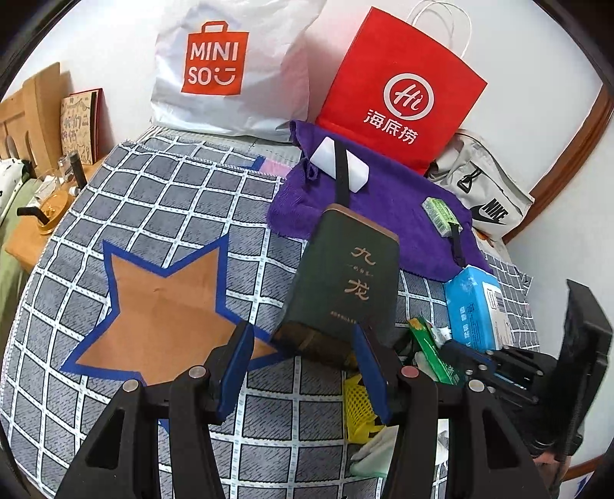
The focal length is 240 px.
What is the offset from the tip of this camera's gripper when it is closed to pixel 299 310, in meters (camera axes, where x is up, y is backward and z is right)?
(0.008, -0.011, -0.002)

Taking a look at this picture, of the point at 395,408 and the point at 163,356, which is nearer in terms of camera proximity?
the point at 395,408

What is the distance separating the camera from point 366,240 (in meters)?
0.19

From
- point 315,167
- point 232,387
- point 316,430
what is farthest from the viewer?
point 315,167

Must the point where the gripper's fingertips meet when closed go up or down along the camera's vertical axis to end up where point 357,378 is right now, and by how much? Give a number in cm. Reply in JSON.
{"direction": "down", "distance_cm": 6.0}

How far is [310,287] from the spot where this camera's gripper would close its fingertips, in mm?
30

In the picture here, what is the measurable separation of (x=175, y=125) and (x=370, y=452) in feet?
1.50

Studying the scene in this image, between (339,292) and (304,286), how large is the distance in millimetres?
23

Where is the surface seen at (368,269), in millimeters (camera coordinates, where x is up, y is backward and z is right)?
(-2, -174, 49)

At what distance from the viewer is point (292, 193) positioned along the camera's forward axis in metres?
0.22

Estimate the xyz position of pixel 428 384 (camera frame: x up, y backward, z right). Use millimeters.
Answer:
(-41, -67, 44)

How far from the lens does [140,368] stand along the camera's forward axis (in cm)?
13.3

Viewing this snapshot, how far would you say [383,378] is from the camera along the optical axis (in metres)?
0.07

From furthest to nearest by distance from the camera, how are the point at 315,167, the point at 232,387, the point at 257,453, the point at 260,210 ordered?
the point at 315,167, the point at 260,210, the point at 257,453, the point at 232,387

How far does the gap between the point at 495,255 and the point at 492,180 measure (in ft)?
0.62

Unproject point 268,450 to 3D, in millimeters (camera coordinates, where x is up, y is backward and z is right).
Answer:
(-135, -133, -26)

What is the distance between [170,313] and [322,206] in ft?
0.65

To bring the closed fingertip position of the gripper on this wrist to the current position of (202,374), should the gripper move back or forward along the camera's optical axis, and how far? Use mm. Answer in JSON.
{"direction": "back", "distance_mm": 59}

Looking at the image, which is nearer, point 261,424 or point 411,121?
point 261,424

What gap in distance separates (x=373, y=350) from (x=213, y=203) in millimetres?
217

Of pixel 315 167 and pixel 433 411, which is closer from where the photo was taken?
pixel 433 411

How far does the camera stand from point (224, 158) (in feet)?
0.90

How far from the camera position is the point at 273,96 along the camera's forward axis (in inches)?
9.73

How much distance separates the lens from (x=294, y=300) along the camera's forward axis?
0.477ft

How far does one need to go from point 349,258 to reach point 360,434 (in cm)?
13.7

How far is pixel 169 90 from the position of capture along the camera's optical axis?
21.8 centimetres

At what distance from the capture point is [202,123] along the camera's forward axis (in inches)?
10.82
